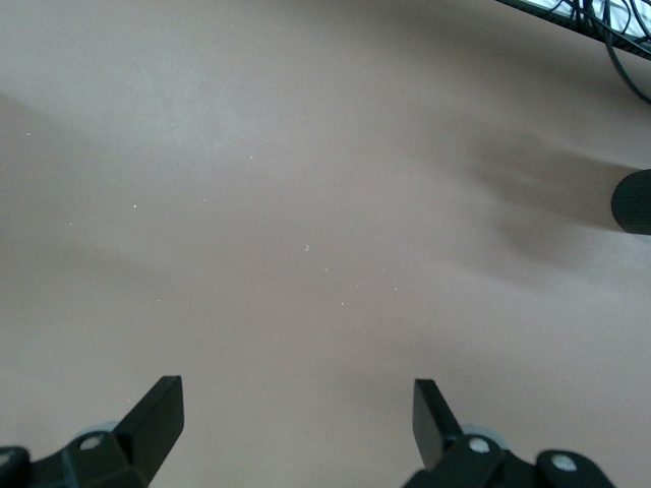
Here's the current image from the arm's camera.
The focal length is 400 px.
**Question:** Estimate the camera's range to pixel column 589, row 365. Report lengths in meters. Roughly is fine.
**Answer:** 0.60

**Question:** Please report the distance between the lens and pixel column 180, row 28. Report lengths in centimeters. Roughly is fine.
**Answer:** 57

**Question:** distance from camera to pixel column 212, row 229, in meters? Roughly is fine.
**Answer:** 0.59

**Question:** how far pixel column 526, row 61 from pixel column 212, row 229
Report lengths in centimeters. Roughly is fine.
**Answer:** 52

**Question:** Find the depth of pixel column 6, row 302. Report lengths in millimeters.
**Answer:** 606

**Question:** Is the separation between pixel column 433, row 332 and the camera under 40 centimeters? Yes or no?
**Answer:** no

